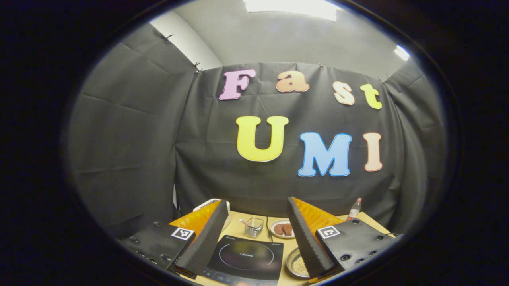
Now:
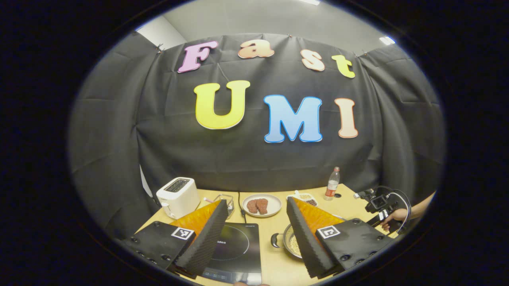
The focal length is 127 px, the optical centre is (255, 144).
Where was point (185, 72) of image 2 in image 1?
[226, 100]
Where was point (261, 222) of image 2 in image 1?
[286, 242]
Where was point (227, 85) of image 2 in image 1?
[267, 120]
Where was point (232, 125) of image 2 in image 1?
[270, 159]
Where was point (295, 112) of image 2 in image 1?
[327, 149]
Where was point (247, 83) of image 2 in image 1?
[286, 120]
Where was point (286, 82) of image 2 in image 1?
[320, 119]
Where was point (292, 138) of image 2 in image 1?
[322, 173]
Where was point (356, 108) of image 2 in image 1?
[382, 141]
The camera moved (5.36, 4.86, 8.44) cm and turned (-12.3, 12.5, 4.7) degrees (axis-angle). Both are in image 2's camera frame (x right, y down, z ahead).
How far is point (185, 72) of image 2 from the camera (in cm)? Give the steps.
Same point in image 1: (226, 100)
Lens distortion: too large to triangulate
Depth by eye ≈ 64.1 cm
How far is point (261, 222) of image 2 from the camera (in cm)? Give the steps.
Same point in image 1: (286, 242)
Lens distortion: too large to triangulate
Depth by eye ≈ 47.7 cm
